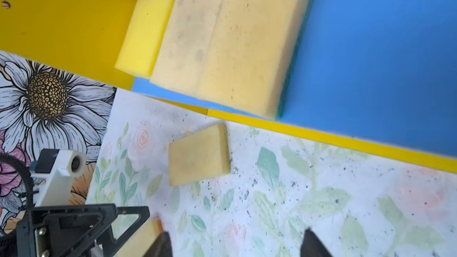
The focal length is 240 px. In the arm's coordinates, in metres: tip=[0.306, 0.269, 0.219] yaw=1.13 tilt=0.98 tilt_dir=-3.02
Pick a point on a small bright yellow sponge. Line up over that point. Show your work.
Small bright yellow sponge: pixel (145, 35)
Going straight down, the gripper lands at: (359, 208)
Error right in the image ~ -0.143 m
Error up in the image ~ 0.160 m
Image right, in the arm's axes = (cos(yaw), sin(yaw)) = (cos(1.13), sin(1.13)) = (0.427, 0.904)
Image up, in the arm's axes = (-sin(yaw), cos(yaw)) = (-0.904, 0.427)
Move = error right * image right + error up * image up = -0.143 * (0.427, 0.904) + 0.160 * (-0.904, 0.427) = (-0.206, -0.061) m
New position = tip + move = (0.306, 0.269) + (-0.206, -0.061) = (0.100, 0.208) m
Length of the move = sqrt((-0.206)**2 + (-0.061)**2) = 0.215 m
Lined up already (within 0.02 m)? 0.215 >= 0.02, so no
